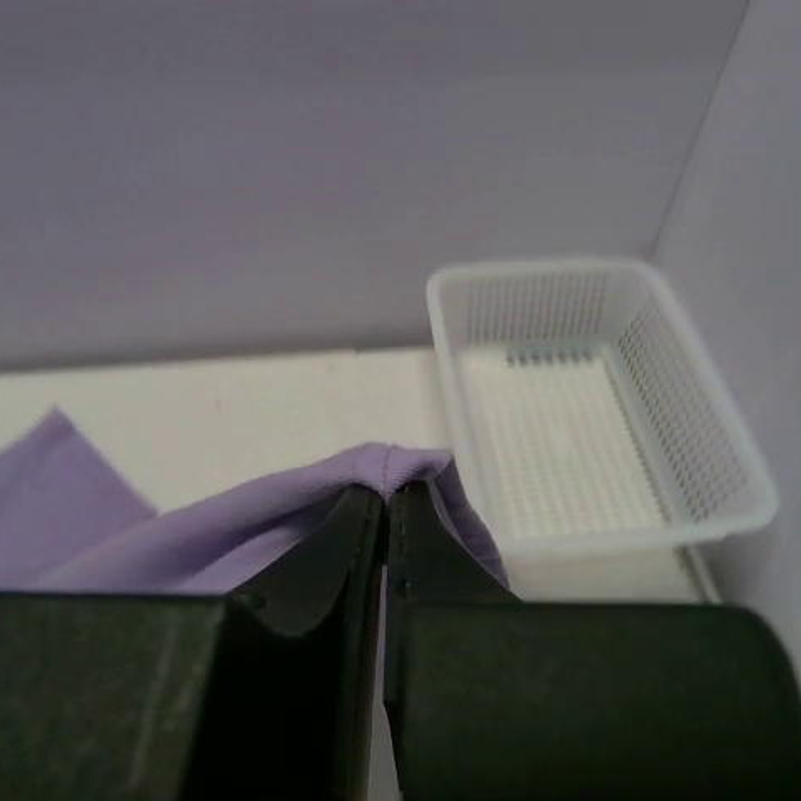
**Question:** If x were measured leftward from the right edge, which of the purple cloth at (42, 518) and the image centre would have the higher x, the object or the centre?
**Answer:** the object

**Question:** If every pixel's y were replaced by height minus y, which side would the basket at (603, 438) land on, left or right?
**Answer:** right

